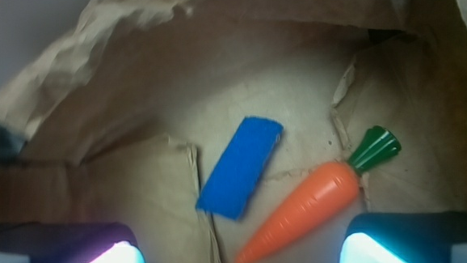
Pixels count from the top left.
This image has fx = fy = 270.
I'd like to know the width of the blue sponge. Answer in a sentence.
The width of the blue sponge is 2.7 centimeters.
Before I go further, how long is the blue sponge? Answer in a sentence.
Along its longest axis, the blue sponge measures 6.8 centimeters.
